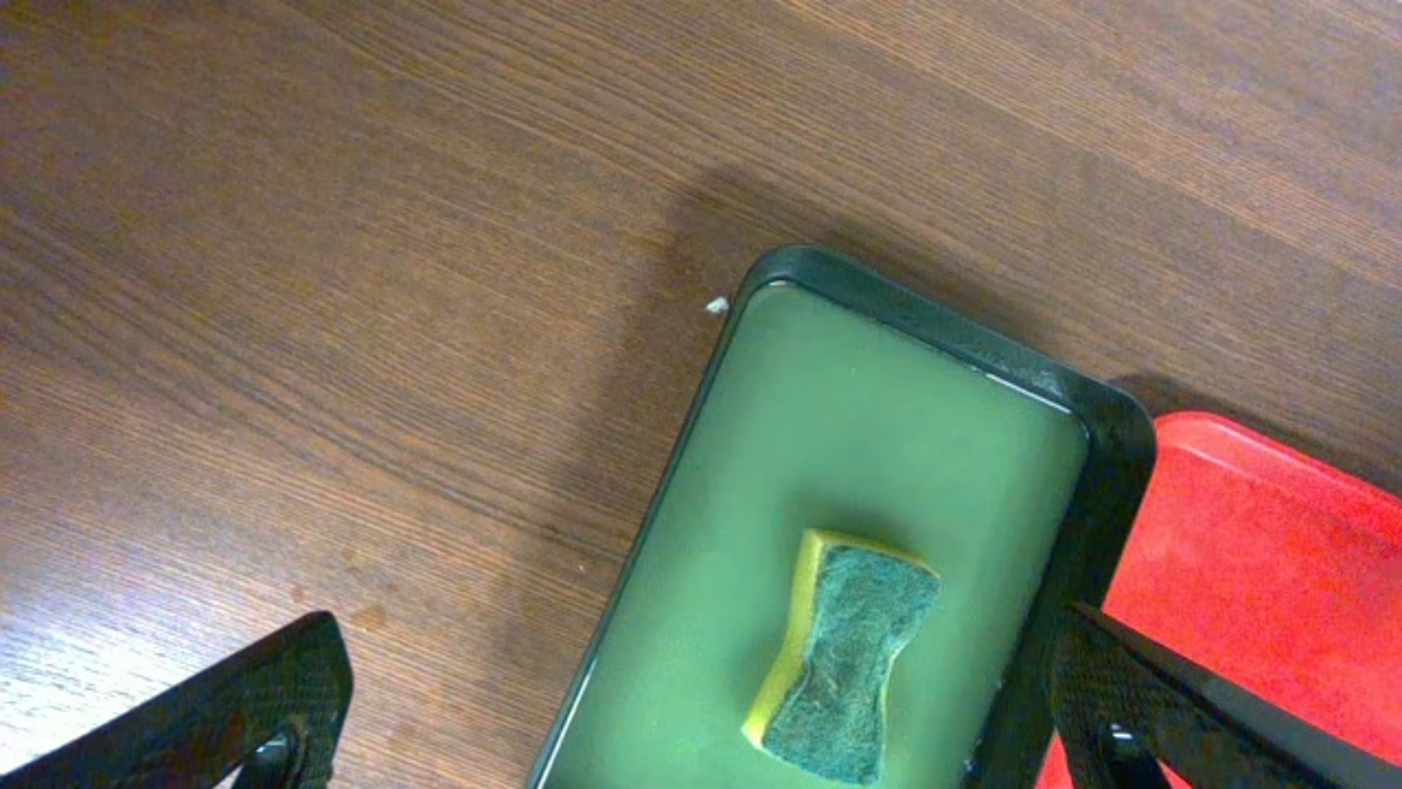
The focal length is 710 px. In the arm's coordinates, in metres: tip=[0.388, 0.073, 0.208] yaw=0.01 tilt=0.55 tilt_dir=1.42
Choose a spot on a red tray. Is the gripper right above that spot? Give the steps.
Red tray: at (1258, 577)
Where the gripper would land: (654, 518)
Offset right in the picture ≈ 0.289 m
Offset up in the picture ≈ -0.029 m
Picture right, in the arm's axes = (cos(yaw), sin(yaw)) = (cos(0.01), sin(0.01)) = (1.000, 0.010)
Picture up, in the arm's axes = (-sin(yaw), cos(yaw)) = (-0.010, 1.000)
Move = offset right × picture right + offset up × picture up = 0.289 × (1.000, 0.010) + (-0.029) × (-0.010, 1.000) = (0.289, -0.026) m
Goal = tip + move = (0.388, 0.073) + (0.289, -0.026) = (0.677, 0.047) m
Distance to move = √(0.289² + (-0.026)²) = 0.290 m
Lined up (within 0.02 m)? 0.290 ≥ 0.02, so no
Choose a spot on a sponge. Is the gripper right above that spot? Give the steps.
Sponge: at (864, 584)
Where the gripper would land: (654, 518)
Offset right in the picture ≈ 0.085 m
Offset up in the picture ≈ -0.025 m
Picture right, in the arm's axes = (cos(yaw), sin(yaw)) = (cos(0.01), sin(0.01)) = (1.000, 0.010)
Picture up, in the arm's axes = (-sin(yaw), cos(yaw)) = (-0.010, 1.000)
Move = offset right × picture right + offset up × picture up = 0.085 × (1.000, 0.010) + (-0.025) × (-0.010, 1.000) = (0.085, -0.024) m
Goal = tip + move = (0.388, 0.073) + (0.085, -0.024) = (0.473, 0.049) m
Distance to move = √(0.085² + (-0.024)²) = 0.088 m
Lined up (within 0.02 m)? 0.088 ≥ 0.02, so no
